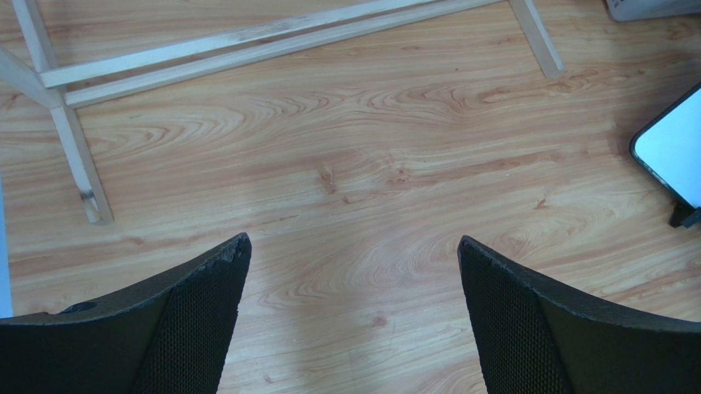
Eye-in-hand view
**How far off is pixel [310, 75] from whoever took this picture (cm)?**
43.7 cm

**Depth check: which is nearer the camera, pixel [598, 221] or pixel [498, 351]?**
pixel [498, 351]

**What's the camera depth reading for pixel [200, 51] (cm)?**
36.5 cm

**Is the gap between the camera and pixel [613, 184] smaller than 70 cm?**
yes

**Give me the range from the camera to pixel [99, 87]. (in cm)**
36.8 cm

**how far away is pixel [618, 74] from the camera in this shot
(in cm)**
53.5 cm

